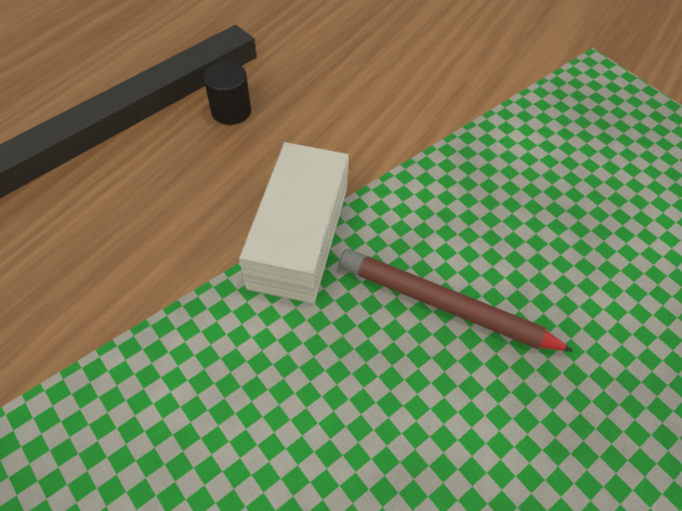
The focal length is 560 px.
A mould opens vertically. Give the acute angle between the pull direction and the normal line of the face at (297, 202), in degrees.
Around 0°
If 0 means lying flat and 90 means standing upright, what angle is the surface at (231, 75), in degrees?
Around 0°
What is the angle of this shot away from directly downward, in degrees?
Around 33°
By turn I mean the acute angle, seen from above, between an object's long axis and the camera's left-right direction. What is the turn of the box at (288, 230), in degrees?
Around 77°
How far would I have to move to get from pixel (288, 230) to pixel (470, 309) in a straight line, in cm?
Around 10 cm
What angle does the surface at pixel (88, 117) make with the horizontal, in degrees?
Around 0°
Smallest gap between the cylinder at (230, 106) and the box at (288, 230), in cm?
Around 5 cm
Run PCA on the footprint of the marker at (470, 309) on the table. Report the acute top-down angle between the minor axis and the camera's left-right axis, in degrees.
Around 68°
